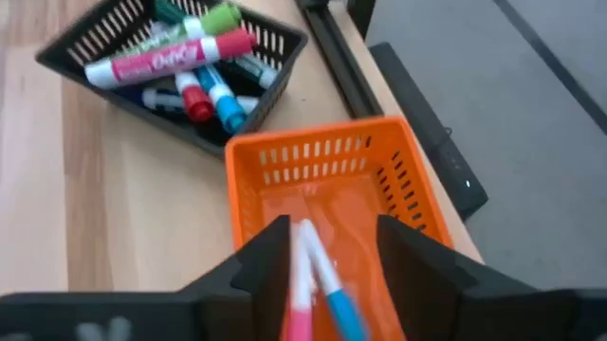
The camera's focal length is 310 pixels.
Input: If someone said the camera shows the pink marker located at x=125, y=70 on the gripper's right, would you agree or disagree?
Output: disagree
Input: Relative to the black bin located at x=110, y=27, is steering to the left a move toward or away from it?
Output: toward
Input: In a left-right flipped copy of this image, is the blue marker located at x=230, y=112 to the right or left of the gripper?
Output: right
